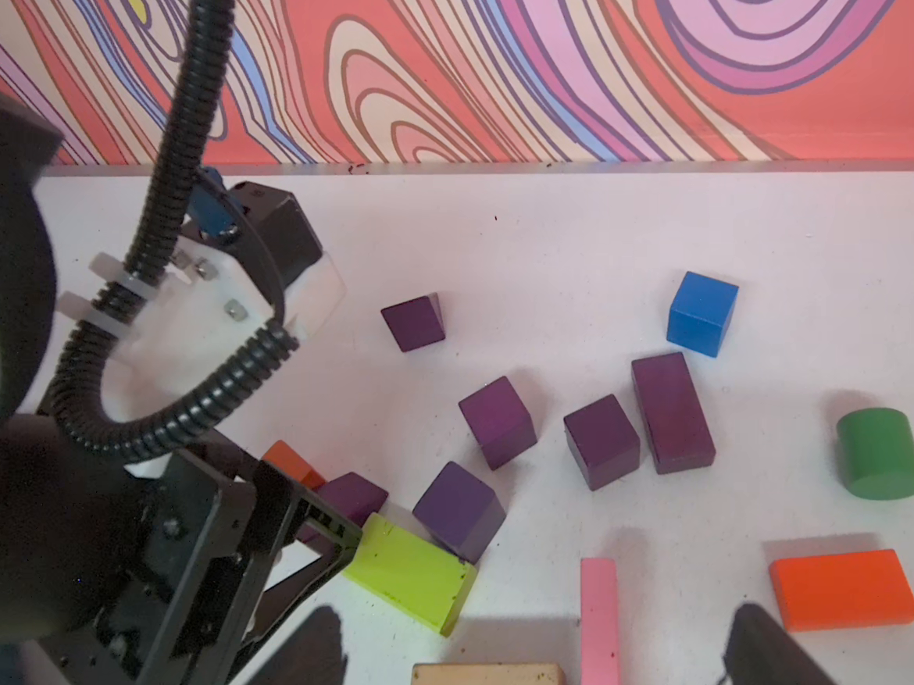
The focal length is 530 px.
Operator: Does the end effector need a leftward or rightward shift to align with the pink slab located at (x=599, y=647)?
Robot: Right, that's it.
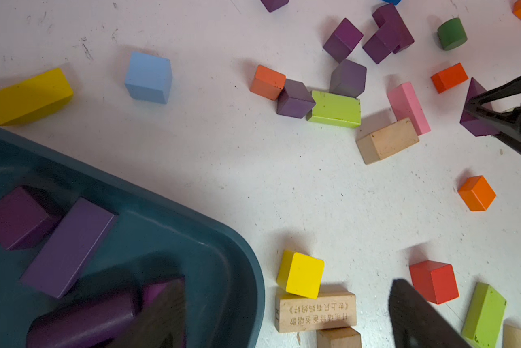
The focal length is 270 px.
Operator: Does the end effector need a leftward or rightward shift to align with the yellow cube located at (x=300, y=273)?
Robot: Right, that's it.
